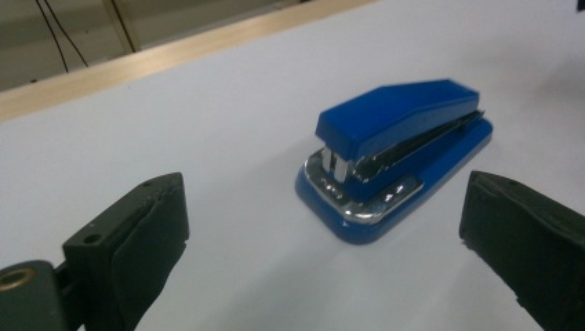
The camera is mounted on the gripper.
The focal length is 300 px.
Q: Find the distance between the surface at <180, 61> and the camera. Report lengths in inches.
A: About 12.7 in
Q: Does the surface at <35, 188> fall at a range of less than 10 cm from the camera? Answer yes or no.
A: No
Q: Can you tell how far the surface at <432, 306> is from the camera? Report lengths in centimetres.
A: About 12.8 cm
